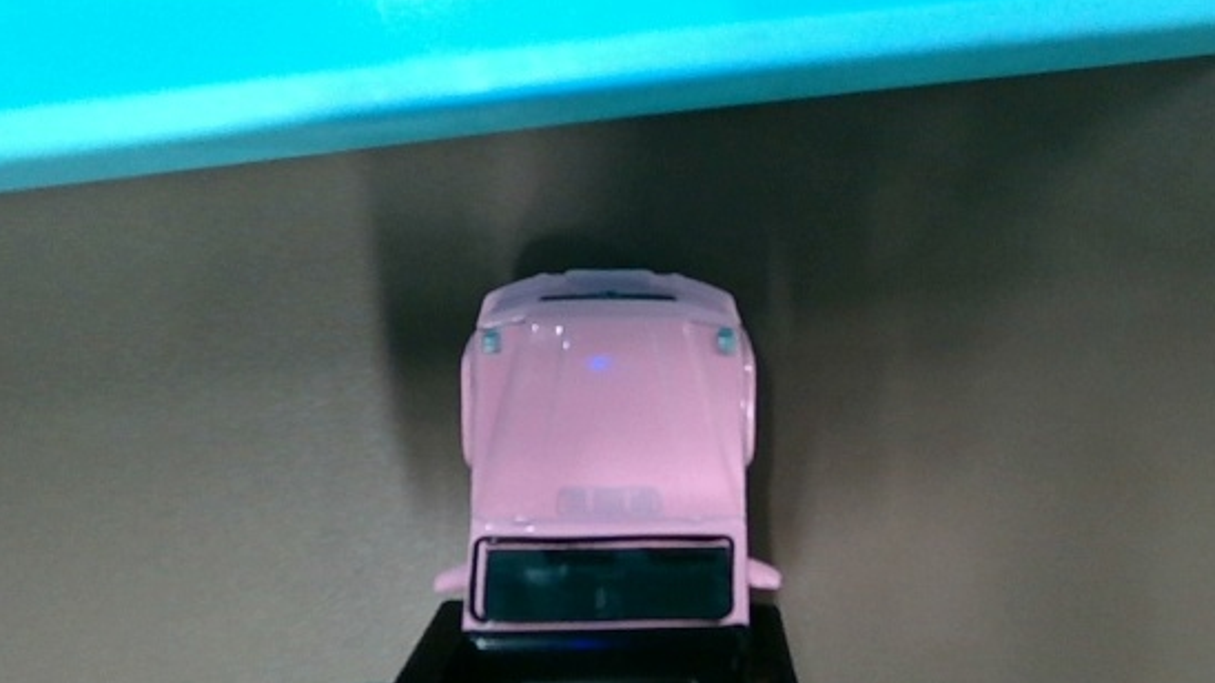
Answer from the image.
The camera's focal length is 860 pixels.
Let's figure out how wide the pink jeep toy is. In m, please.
0.051 m.
